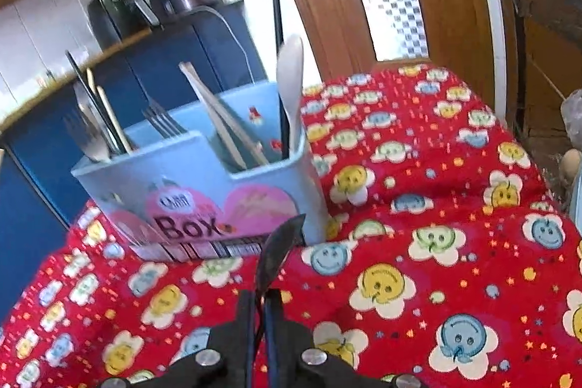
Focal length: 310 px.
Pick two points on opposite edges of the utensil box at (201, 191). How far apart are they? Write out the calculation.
Actual span ≈ 12.9 cm
Edges: (174, 109), (223, 257)
Apparent span = √((223 - 174)² + (257 - 109)²) = 156 px
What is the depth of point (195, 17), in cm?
102.7
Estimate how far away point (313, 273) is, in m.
0.200
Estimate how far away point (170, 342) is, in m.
0.200
